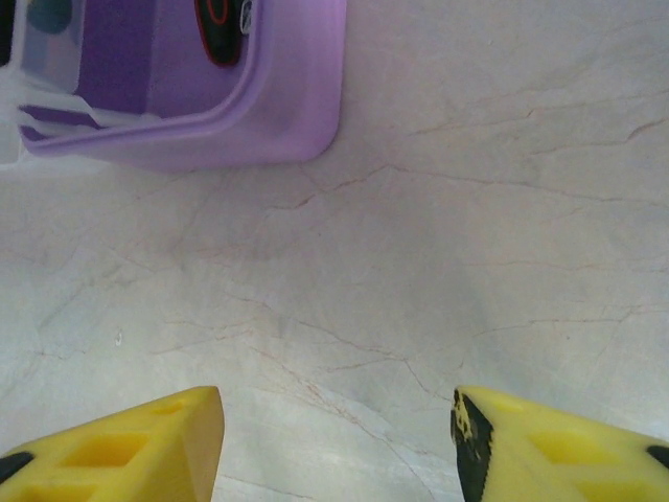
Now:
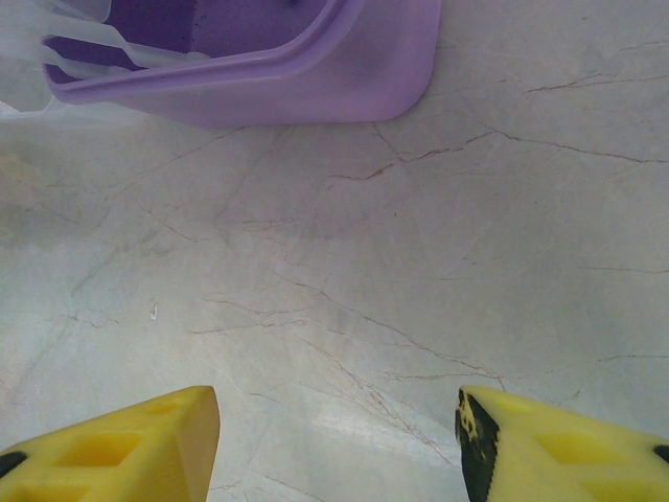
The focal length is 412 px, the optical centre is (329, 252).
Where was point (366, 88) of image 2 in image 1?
[282, 137]
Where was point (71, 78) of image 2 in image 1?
[43, 137]
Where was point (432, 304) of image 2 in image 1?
[351, 306]
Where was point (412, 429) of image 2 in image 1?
[342, 412]
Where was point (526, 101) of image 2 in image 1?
[408, 142]
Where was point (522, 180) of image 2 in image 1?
[410, 201]
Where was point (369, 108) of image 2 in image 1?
[290, 151]
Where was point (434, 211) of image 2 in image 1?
[348, 230]
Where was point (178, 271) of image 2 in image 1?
[140, 299]
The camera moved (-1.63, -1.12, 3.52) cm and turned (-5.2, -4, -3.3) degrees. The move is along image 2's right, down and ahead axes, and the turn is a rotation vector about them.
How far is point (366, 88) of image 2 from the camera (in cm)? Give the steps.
Same point in image 1: (282, 137)
Lens distortion: small
Without the rotation = (282, 137) rotated by (5.2, 4, 3.3) degrees = (318, 94)
Parallax in x = 318 - 366 = -48 px
Pixels from centre = 318 - 329 = -11 px
Depth = (focal length * move right - pixels from centre * move ahead) / parallax = (412 * (-1.63) - (-11) * 3.52) / (-48) = (-671.56 - (-38.72)) / (-48) = -632.84 / (-48) = 13.2 cm
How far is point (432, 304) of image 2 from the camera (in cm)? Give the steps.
Same point in image 1: (351, 306)
Lens distortion: small
Without the rotation = (351, 306) rotated by (5.2, 4, 3.3) degrees = (378, 271)
Parallax in x = 378 - 432 = -54 px
Pixels from centre = 378 - 329 = 49 px
Depth = (focal length * move right - pixels from centre * move ahead) / parallax = (412 * (-1.63) - 49 * 3.52) / (-54) = (-671.56 - 172.48) / (-54) = -844.04 / (-54) = 15.6 cm
